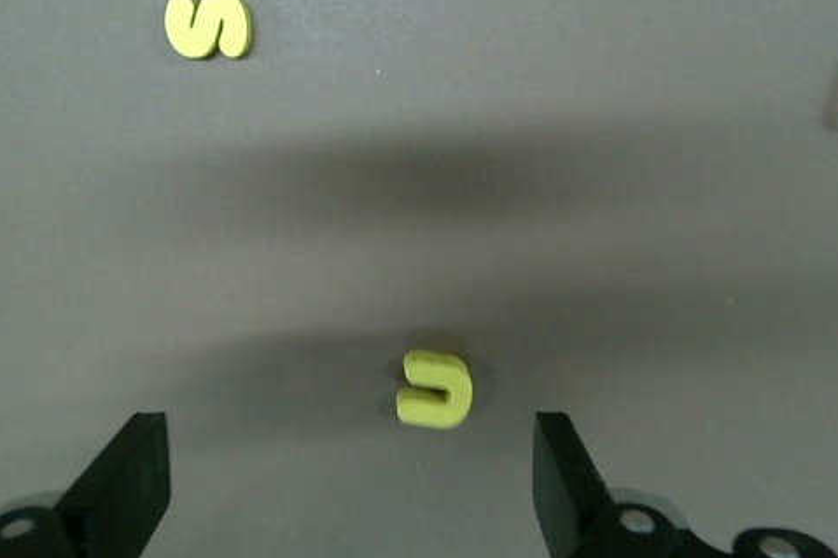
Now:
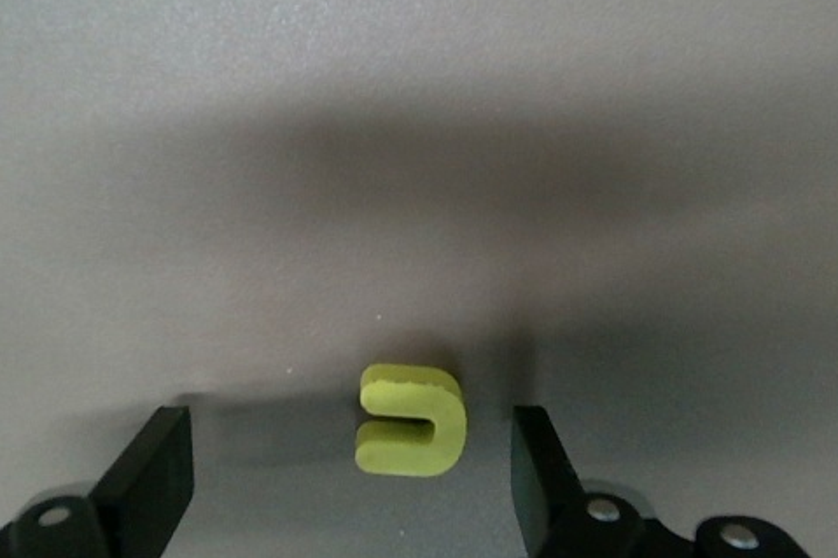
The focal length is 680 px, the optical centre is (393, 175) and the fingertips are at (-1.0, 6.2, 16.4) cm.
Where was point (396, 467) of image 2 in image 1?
[422, 420]
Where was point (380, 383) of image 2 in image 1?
[416, 363]
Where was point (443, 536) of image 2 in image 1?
[448, 469]
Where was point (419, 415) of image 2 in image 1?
[440, 387]
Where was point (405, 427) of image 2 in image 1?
[430, 394]
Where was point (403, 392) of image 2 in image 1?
[431, 371]
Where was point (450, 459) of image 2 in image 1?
[460, 416]
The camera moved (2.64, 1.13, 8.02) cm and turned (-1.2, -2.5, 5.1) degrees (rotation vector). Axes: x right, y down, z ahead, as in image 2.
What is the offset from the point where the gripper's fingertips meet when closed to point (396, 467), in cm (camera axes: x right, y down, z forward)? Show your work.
Match in image 1: (422, 420)
Lens distortion: small
With the camera's turn undone = (422, 420) rotated by (1.2, 2.5, -5.1) degrees = (472, 400)
Parallax in x = 472 - 396 = 76 px
Pixels from centre = 472 - 393 = 79 px
Depth = (focal length × move right - pixels from centre × move ahead) / parallax = (680 × 2.64 - 79 × 8.02) / 76 = (1795.2 - 633.58) / 76 = 1161.62 / 76 = 15.3 cm
Right of the camera = (x - centre x) × depth / focal length = (396 - 393) × 15.3 / 680 = 0.1 cm
Down from the camera = (y - centre y) × depth / focal length = (467 - 175) × 15.3 / 680 = 6.6 cm
From the fingertips = (right, down, depth) - fingertips = (0.1, 6.6, 15.3) - (-1.0, 6.2, 16.4) = (1.1, 0.4, -1.1) cm
Is that point where the fingertips would close? yes
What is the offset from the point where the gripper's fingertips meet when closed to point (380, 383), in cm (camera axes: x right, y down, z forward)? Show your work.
Match in image 1: (416, 363)
Lens distortion: small
With the camera's turn undone = (416, 363) rotated by (1.2, 2.5, -5.1) degrees = (461, 344)
Parallax in x = 461 - 380 = 81 px
Pixels from centre = 461 - 393 = 68 px
Depth = (focal length × move right - pixels from centre × move ahead) / parallax = (680 × 2.64 - 68 × 8.02) / 81 = (1795.2 - 545.36) / 81 = 1249.84 / 81 = 15.4 cm
Right of the camera = (x - centre x) × depth / focal length = (380 - 393) × 15.4 / 680 = -0.3 cm
Down from the camera = (y - centre y) × depth / focal length = (383 - 175) × 15.4 / 680 = 4.7 cm
From the fingertips = (right, down, depth) - fingertips = (-0.3, 4.7, 15.4) - (-1.0, 6.2, 16.4) = (0.7, -1.5, -1.0) cm
Is that point where the fingertips would close? maybe
